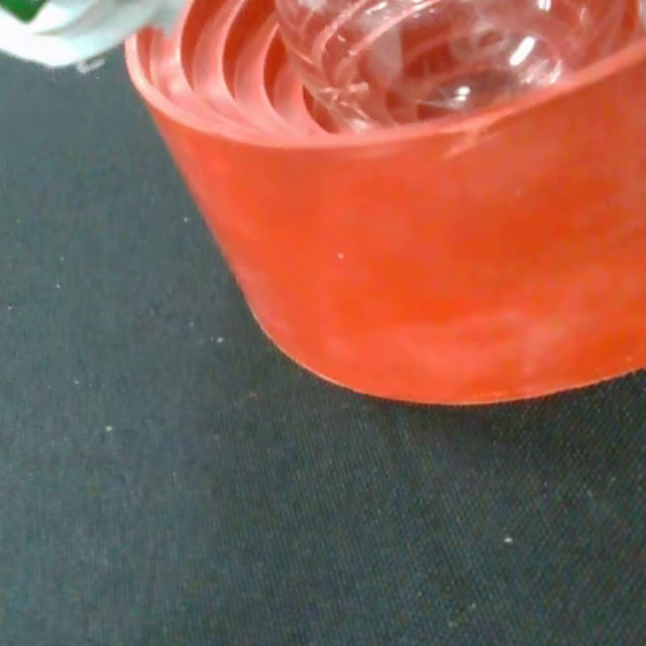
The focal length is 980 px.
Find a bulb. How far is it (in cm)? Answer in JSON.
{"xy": [412, 26], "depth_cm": 14.2}
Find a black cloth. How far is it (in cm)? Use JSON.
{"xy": [29, 468], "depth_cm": 16.6}
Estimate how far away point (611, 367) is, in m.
0.136
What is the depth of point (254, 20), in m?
0.163
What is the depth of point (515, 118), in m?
0.106
